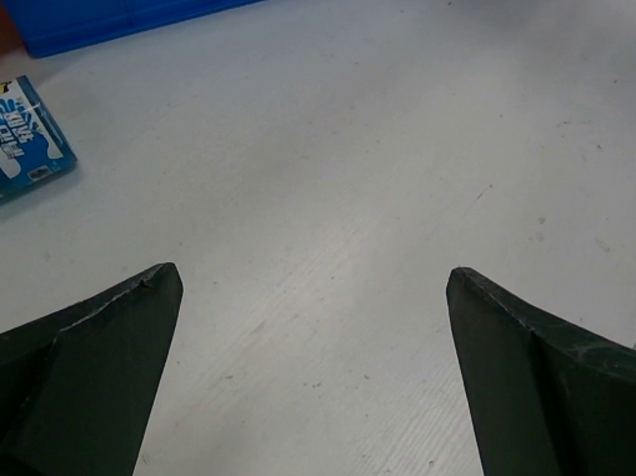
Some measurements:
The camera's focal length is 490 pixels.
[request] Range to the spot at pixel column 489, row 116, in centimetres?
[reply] Maybe 42.0 centimetres.
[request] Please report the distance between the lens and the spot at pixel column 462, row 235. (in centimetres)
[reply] Roughly 37.4 centimetres.
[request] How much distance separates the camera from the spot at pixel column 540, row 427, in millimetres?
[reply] I'd say 84 millimetres.
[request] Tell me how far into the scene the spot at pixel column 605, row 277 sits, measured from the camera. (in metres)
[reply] The spot at pixel column 605, row 277 sits about 0.373 metres away.
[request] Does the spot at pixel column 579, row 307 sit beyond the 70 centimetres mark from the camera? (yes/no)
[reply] No
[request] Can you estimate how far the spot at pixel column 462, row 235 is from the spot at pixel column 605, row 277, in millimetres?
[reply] It comes to 116 millimetres.
